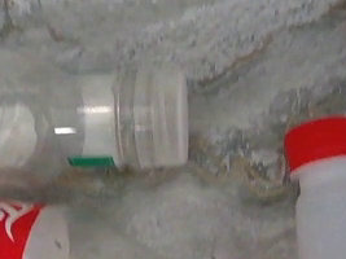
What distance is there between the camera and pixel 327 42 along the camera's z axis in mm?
239

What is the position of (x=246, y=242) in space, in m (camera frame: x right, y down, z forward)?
(0.031, 0.048, 0.224)

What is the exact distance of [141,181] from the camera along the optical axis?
9.16 inches

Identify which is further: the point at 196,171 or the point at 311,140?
the point at 196,171

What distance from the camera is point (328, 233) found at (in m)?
0.192

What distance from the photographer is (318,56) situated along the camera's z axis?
0.781 ft

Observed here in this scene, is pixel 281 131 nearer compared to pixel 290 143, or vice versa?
pixel 290 143

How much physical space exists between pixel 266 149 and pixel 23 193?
0.113m

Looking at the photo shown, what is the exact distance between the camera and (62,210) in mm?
200

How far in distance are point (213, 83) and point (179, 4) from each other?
1.72 inches

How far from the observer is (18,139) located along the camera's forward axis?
186 mm

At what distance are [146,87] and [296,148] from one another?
2.52 inches

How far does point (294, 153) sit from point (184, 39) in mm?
77

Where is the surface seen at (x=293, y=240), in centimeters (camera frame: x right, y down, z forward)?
(5.0, 4.6, 22.2)

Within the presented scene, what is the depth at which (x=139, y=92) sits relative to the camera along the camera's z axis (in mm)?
194

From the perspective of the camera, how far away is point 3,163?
18.7 cm

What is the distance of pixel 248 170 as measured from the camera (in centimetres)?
23.0

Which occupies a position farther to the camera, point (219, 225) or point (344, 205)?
point (219, 225)

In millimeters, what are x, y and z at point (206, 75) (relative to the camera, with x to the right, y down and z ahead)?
(15, -25, 241)

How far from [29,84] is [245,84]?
100 mm
